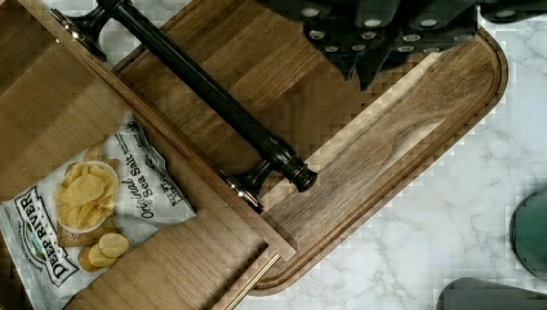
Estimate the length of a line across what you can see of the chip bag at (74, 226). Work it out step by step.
True size ≈ 17.0 cm
Endpoints: (17, 266), (164, 163)
Size in pixels = sqrt((164 - 17)^2 + (266 - 163)^2) = 179 px
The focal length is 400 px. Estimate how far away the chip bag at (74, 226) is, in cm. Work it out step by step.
Distance from the camera = focal length * true size / size in pixels = 400 * 17.0 / 179 = 38.0 cm
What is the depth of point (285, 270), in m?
0.418
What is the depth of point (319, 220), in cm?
42.5
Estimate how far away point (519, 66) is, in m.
0.447
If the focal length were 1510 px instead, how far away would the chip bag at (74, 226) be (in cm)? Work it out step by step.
Distance from the camera = focal length * true size / size in pixels = 1510 * 17.0 / 179 = 143.4 cm
